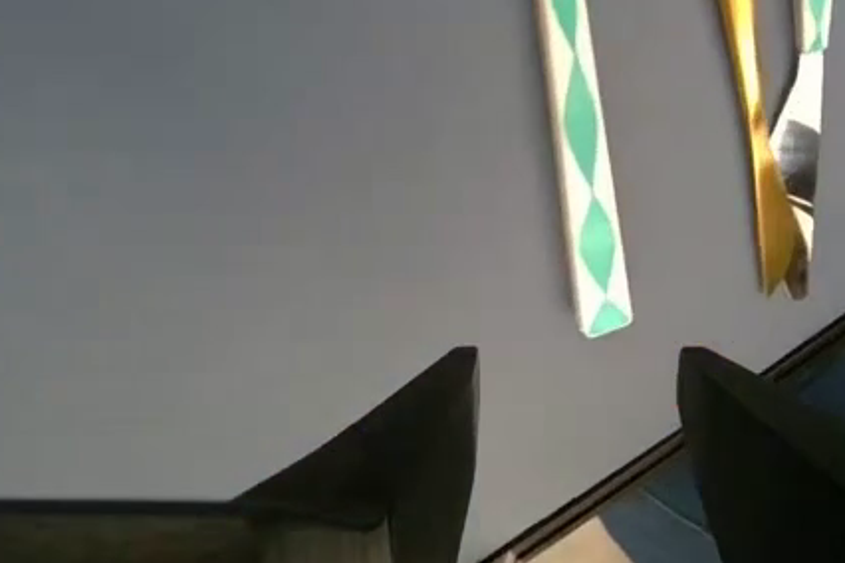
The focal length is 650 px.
Going left to right through the image, is the green-and-white diamond-patterned handle seen at column 594, row 232 the first of the green-and-white diamond-patterned handle seen at column 594, row 232 and the pale yellow-handled utensil seen at column 778, row 236 you would count?
yes
Hauling the green-and-white diamond-patterned handle seen at column 594, row 232 over to the pale yellow-handled utensil seen at column 778, row 236, which side of the green-and-white diamond-patterned handle seen at column 594, row 232 is the leading side, left or right?
right
